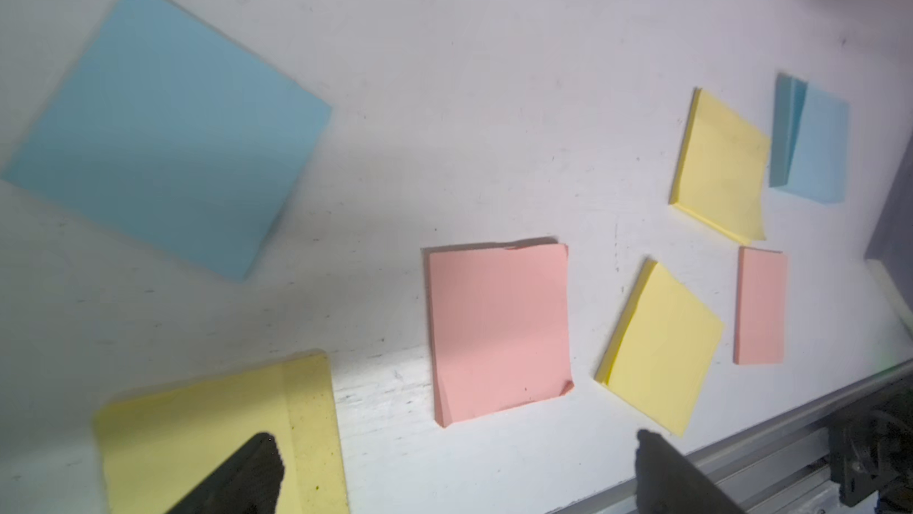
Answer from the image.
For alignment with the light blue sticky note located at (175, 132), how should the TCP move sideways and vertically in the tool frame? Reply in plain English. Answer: You point straight at the light blue sticky note located at (175, 132) after moving 4.3 inches left and 2.3 inches up.
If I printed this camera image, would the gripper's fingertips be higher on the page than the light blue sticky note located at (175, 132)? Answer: No.
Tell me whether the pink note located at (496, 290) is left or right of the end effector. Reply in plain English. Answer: To reach the pink note located at (496, 290), the hand has to go right.
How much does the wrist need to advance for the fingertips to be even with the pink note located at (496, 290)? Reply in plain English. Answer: Depth-wise, along the approach, the pink note located at (496, 290) lies in front of the fingers by 3.7 inches.
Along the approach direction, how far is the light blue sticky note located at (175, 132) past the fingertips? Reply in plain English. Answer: The axial distance from the jaws to the light blue sticky note located at (175, 132) is 3.2 inches.
